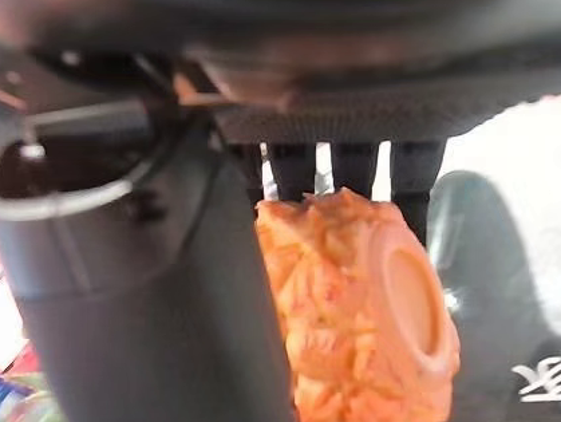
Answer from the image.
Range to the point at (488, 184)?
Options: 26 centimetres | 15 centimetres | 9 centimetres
26 centimetres

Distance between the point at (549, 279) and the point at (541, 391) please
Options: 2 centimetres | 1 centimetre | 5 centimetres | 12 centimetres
5 centimetres

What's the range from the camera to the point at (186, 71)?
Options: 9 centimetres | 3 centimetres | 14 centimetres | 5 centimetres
5 centimetres

